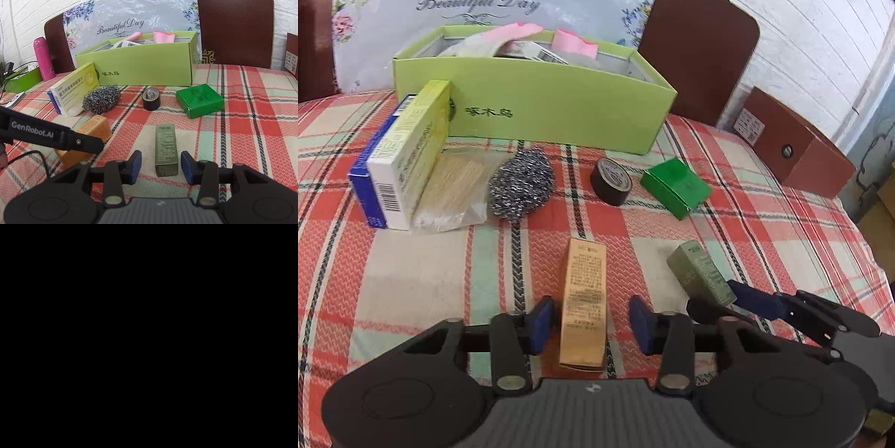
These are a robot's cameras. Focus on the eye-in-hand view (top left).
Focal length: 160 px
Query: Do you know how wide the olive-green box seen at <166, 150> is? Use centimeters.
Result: 2.0 centimeters or so.
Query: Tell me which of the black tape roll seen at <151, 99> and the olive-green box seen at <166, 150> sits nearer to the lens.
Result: The olive-green box is the nearer one.
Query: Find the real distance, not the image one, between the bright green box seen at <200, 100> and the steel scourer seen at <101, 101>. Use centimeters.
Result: Roughly 15.7 centimeters in a straight line.
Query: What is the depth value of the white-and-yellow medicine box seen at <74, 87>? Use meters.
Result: Roughly 0.297 meters from the viewpoint.
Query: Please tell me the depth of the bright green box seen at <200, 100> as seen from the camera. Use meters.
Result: That's 0.242 meters.
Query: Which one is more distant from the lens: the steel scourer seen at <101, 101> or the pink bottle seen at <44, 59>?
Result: The pink bottle is further away.
